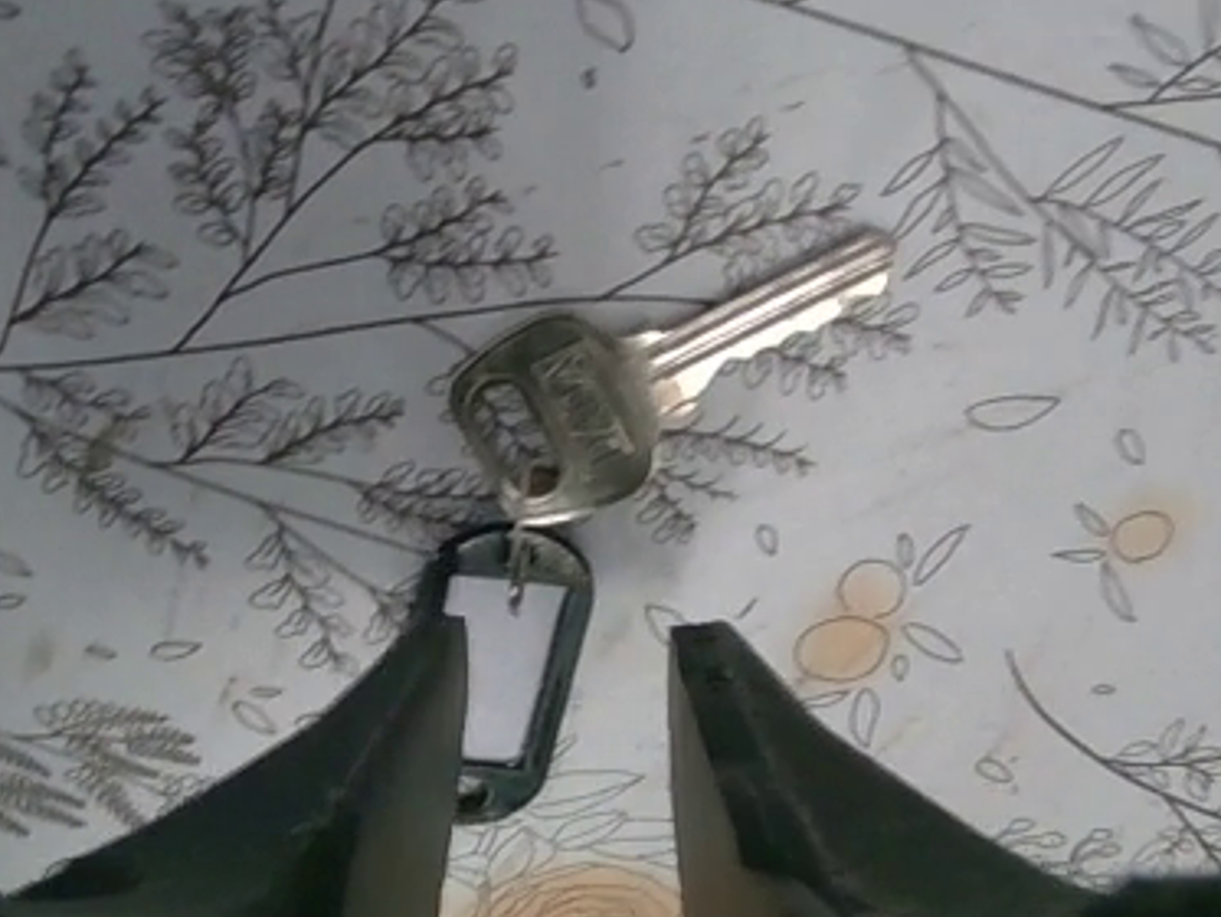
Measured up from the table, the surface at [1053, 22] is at 0.0 centimeters.
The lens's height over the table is 13.3 centimeters.
